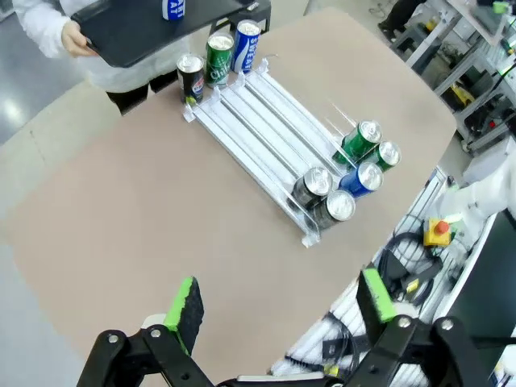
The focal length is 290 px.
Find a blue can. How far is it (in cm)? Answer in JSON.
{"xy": [364, 181], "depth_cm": 47.5}
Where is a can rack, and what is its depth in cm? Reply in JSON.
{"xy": [262, 125], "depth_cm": 62.0}
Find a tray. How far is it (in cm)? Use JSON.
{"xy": [126, 30], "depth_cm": 41.5}
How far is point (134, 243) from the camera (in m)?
0.508
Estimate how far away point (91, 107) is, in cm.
147.9
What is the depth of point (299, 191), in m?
0.502
